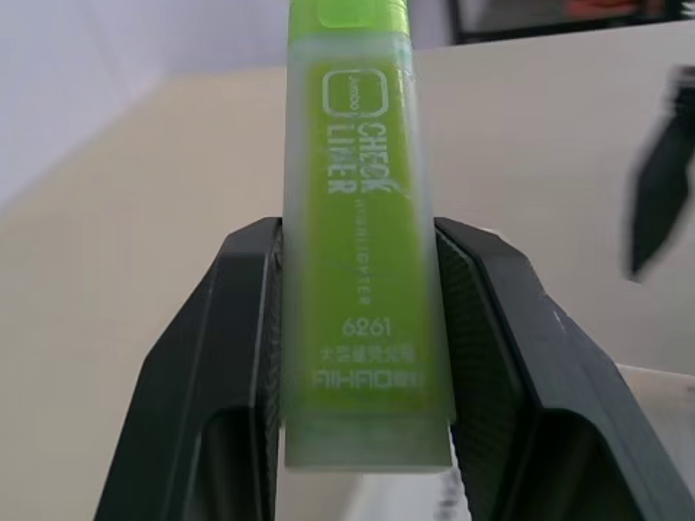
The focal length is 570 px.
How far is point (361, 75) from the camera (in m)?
0.10
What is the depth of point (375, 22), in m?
0.10
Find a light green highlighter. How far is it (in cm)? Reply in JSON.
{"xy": [367, 395], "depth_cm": 7.6}
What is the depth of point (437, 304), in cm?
8.1
